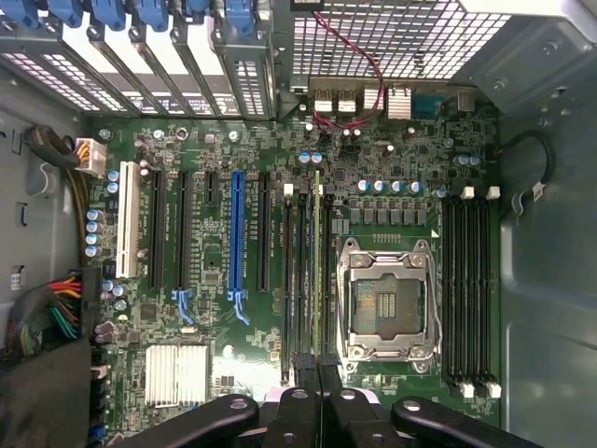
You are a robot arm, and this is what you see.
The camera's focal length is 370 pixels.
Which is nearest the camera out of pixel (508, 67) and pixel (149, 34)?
Pixel (149, 34).
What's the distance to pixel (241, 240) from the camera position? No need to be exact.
28 centimetres.
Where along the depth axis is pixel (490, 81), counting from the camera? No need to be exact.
24 centimetres.
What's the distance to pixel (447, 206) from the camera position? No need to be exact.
29 centimetres.
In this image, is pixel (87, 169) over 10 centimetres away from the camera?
Yes.
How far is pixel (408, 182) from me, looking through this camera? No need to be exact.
29 centimetres.
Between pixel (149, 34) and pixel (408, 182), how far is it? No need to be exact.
21 centimetres.
